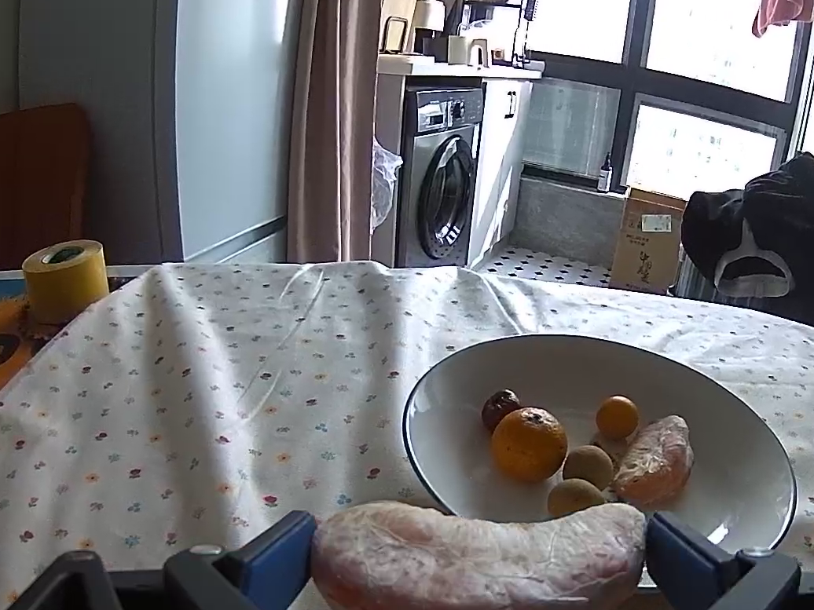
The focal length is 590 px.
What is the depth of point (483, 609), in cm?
11.1
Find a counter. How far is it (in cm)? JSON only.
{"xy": [177, 423], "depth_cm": 30.3}
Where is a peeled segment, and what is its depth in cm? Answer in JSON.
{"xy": [480, 576], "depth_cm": 11.7}
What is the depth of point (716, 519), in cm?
28.1
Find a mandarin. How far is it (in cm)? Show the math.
Location: (529, 444)
Endpoints: (489, 445), (567, 445)
Apparent size = 567 − 489 = 78 px
True size ≈ 3.9 cm
Depth = focal length × true size / apparent size = 590 × 3.9 / 78 = 29.5 cm
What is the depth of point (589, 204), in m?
2.675
